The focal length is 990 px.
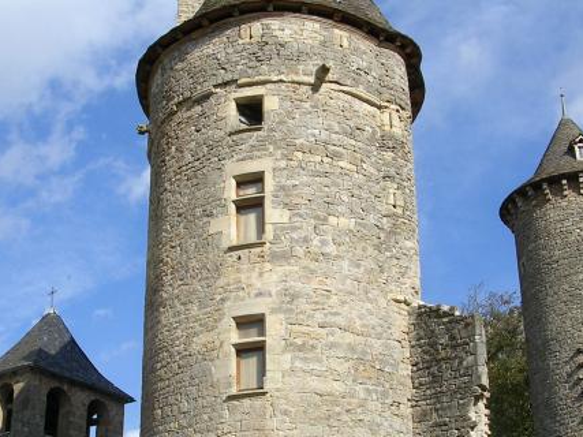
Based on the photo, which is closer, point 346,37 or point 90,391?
point 346,37

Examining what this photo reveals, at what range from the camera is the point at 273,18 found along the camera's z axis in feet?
49.0

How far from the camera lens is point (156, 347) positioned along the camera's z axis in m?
14.1

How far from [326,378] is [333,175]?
2950 mm

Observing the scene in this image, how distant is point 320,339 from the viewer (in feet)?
43.0

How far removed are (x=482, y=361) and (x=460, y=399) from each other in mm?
599

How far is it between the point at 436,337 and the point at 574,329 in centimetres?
1096

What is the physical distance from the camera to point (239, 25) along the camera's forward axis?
1504 centimetres

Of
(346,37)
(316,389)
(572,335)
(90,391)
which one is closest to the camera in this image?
(316,389)

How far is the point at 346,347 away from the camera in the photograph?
13210 millimetres

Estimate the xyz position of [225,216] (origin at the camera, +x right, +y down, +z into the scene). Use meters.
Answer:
(-0.92, -0.03, 13.91)

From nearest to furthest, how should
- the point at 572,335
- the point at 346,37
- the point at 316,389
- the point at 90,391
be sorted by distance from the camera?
1. the point at 316,389
2. the point at 346,37
3. the point at 572,335
4. the point at 90,391

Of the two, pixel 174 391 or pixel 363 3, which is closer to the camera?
pixel 174 391

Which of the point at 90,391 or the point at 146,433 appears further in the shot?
the point at 90,391

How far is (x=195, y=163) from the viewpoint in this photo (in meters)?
14.6

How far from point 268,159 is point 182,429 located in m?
3.90

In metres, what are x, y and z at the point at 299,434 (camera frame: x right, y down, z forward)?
(0.10, 2.74, 12.56)

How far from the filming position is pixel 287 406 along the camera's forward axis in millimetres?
12633

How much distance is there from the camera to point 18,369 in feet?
89.6

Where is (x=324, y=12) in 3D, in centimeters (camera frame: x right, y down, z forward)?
(50, -312, 1504)

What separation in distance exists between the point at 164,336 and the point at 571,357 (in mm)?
12896

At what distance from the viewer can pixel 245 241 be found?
13870mm

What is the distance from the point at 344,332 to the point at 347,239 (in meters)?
1.35
